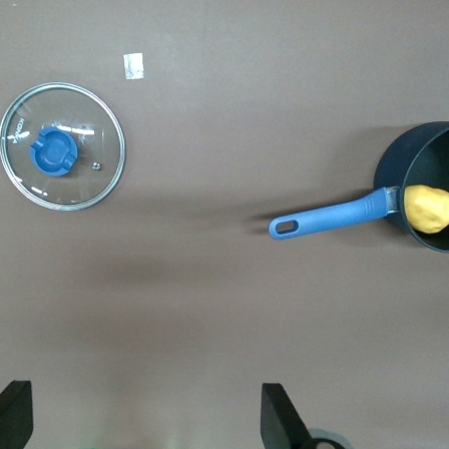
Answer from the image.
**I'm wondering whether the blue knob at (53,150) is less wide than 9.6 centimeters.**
Yep.

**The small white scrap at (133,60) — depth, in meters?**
Close to 0.505 meters.

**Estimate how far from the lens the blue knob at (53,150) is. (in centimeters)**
The blue knob at (53,150) sits about 49.2 centimeters away.

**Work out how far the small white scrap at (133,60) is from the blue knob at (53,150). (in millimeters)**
About 158 millimeters apart.

